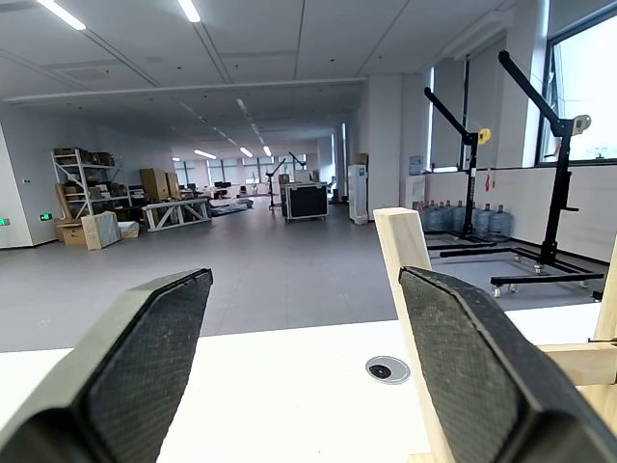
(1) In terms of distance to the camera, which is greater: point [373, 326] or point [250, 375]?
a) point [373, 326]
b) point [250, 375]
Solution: a)
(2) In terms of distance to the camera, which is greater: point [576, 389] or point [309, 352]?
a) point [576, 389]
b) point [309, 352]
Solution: b)
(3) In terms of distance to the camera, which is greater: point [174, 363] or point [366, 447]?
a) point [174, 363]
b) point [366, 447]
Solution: b)
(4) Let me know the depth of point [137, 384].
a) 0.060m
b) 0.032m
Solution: a)
